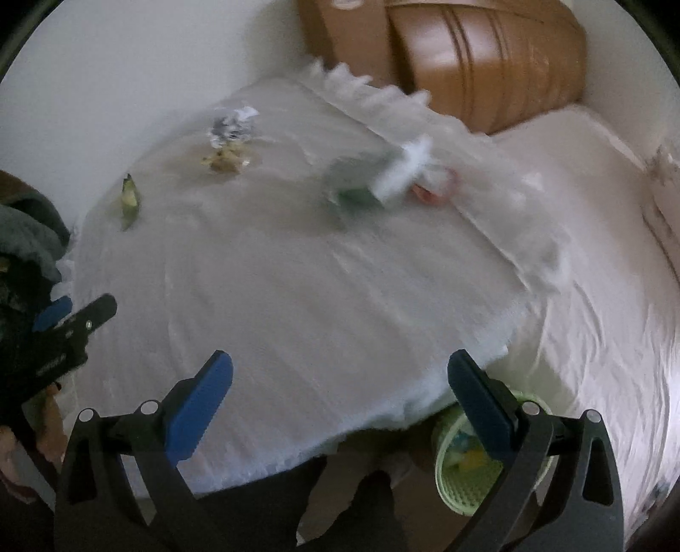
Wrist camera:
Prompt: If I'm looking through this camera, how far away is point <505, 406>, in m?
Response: 0.07

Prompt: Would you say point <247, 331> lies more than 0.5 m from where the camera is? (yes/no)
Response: no

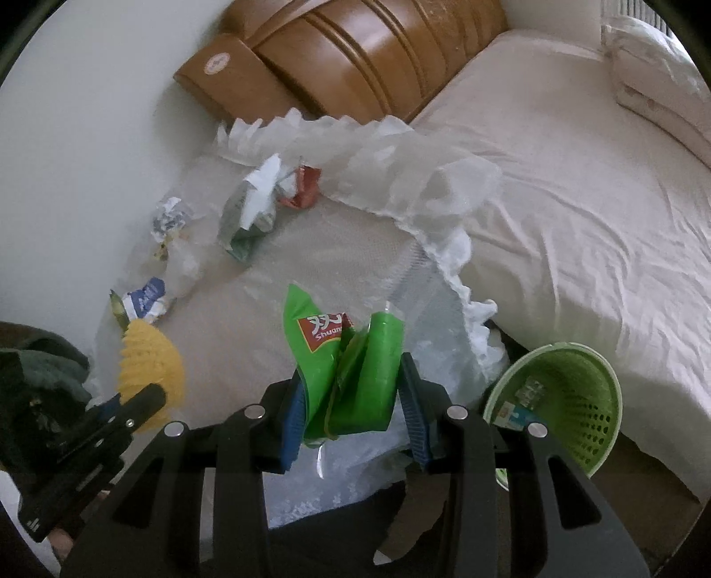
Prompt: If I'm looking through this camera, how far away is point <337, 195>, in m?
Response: 0.23

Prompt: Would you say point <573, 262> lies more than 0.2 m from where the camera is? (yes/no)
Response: yes

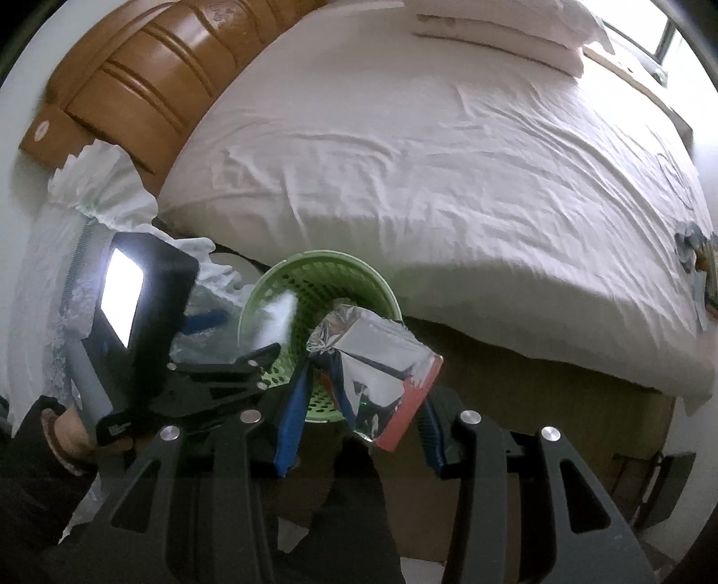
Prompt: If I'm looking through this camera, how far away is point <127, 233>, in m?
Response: 0.13

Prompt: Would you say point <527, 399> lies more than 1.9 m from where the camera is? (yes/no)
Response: no

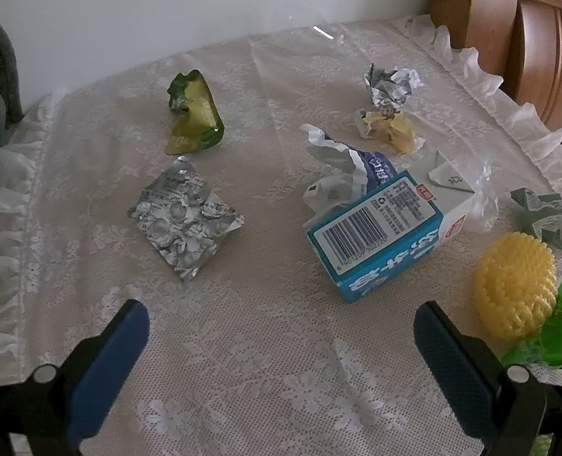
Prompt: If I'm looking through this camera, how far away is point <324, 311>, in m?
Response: 0.23

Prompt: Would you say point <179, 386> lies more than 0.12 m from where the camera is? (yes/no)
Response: yes

